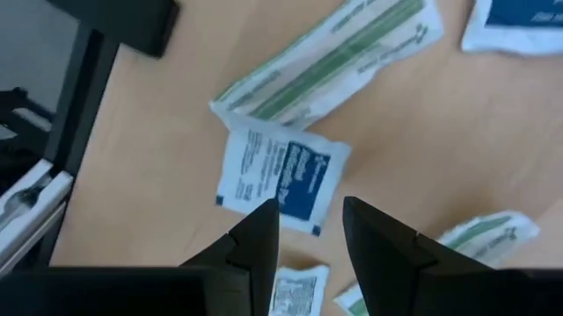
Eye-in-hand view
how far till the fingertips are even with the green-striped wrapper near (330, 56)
20 mm
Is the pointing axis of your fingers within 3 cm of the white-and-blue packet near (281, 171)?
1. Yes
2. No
1.
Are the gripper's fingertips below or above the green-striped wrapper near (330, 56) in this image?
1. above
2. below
2.
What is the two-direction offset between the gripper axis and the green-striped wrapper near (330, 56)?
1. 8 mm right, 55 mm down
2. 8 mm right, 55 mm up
2.
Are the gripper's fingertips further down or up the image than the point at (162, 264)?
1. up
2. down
1.
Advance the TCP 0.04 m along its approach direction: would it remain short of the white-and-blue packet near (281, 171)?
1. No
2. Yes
1.
